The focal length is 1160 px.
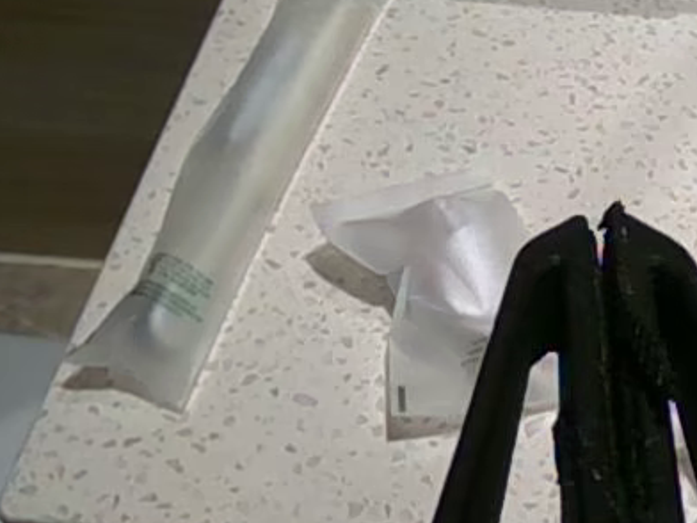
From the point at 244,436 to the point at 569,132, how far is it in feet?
0.52

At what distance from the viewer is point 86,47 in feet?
1.99

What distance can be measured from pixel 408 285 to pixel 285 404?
0.161ft

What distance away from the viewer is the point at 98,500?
0.32 metres

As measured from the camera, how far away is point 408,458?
31.9 centimetres

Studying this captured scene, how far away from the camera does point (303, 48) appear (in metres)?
0.42

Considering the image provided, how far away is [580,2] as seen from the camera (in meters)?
0.45

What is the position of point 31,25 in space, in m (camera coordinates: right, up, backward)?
(-0.153, 0.116, -0.602)

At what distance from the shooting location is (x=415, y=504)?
31.0 centimetres

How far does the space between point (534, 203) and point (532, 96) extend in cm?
5.3

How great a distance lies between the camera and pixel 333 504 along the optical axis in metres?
0.31

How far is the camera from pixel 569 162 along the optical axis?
1.272 feet

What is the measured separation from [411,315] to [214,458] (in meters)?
0.07

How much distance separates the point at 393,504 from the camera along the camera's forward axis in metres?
0.31

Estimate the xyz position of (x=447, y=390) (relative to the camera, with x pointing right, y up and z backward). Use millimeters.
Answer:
(28, -35, -316)

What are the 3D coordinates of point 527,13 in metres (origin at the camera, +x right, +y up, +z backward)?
(0.070, 0.096, -0.446)

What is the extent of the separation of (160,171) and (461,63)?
0.381 ft

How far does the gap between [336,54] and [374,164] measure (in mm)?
52
